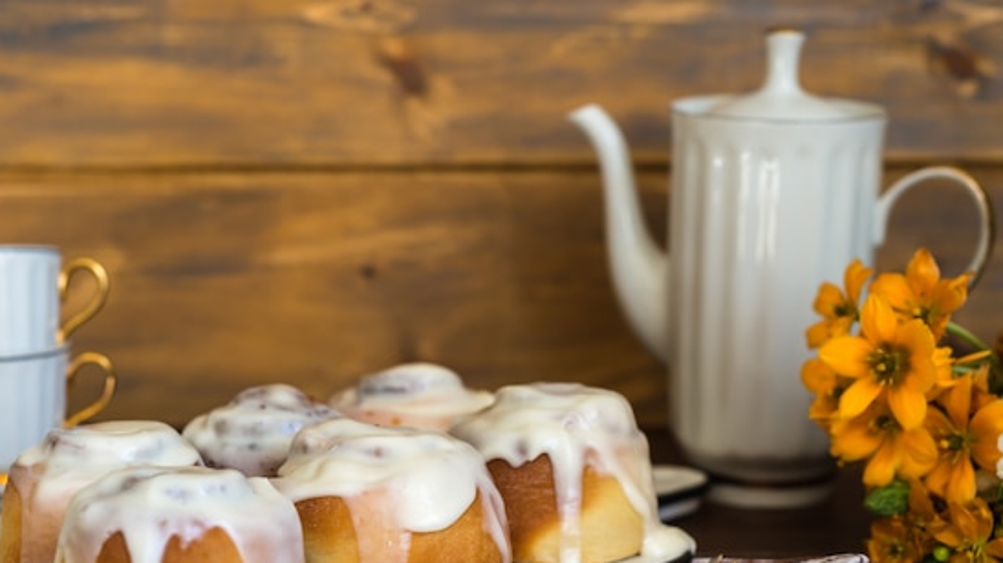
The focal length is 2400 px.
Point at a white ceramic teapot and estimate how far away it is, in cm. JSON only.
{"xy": [753, 262], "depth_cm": 115.8}
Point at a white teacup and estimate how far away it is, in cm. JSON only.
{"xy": [0, 298], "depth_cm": 114.0}
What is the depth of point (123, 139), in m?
1.330
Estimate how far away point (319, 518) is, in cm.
92.3
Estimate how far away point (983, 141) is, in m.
1.338
